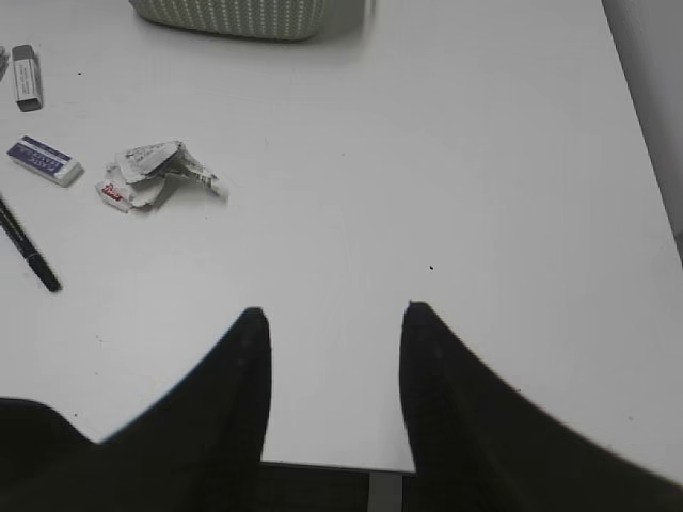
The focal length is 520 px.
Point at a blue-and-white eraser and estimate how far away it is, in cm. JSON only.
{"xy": [34, 155], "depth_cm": 37.5}
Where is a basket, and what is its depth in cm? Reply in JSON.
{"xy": [290, 20], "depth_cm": 44.3}
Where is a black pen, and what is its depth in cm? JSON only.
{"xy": [11, 226], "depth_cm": 34.6}
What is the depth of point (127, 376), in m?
0.31
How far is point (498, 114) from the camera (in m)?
0.44
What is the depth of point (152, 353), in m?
0.32
